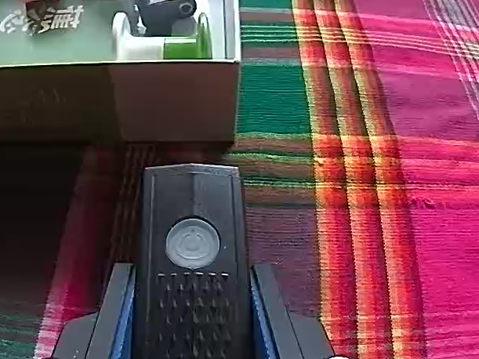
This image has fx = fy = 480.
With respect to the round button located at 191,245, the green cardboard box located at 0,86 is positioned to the left in the frame.
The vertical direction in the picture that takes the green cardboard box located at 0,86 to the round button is down.
